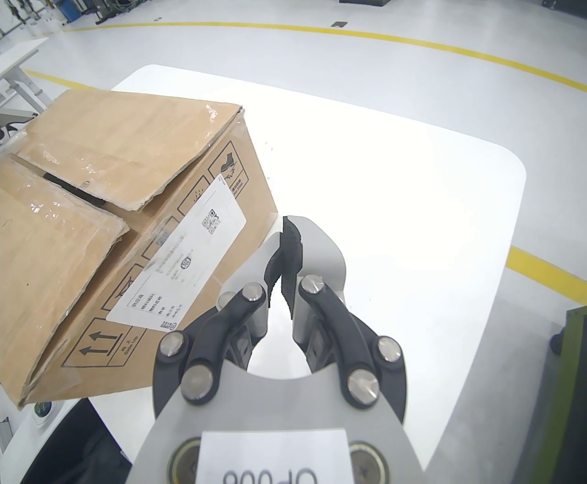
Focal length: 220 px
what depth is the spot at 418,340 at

22.5 centimeters

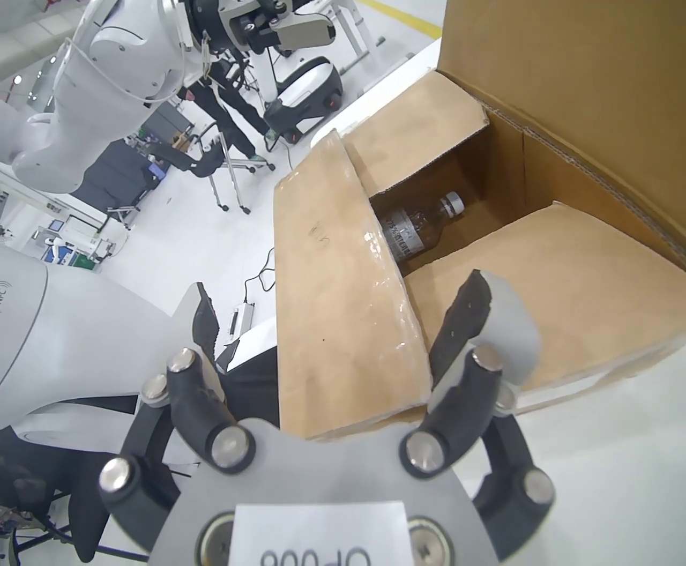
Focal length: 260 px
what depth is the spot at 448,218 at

33.1 centimeters

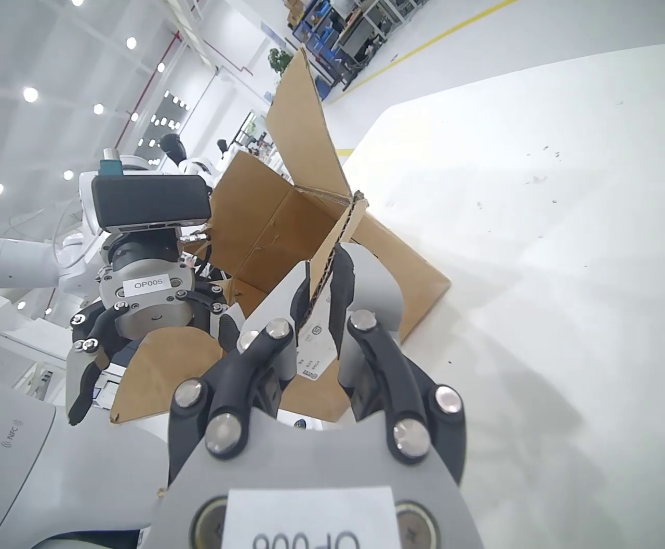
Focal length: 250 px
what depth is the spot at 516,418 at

18.2 centimeters

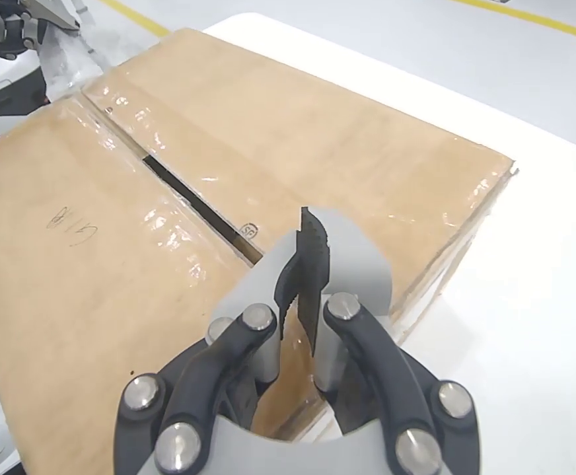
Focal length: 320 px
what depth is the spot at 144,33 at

236.0 centimeters

